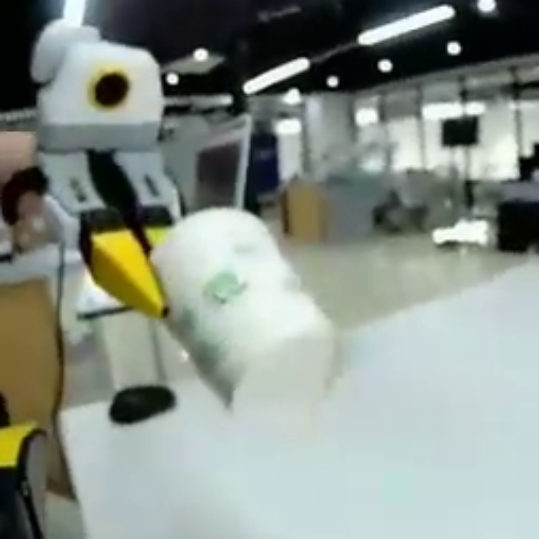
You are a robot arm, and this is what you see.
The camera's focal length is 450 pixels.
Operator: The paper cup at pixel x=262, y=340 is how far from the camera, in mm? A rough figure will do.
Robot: 161
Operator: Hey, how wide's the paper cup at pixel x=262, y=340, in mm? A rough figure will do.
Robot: 55
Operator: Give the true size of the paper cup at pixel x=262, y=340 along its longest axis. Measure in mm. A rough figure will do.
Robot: 101
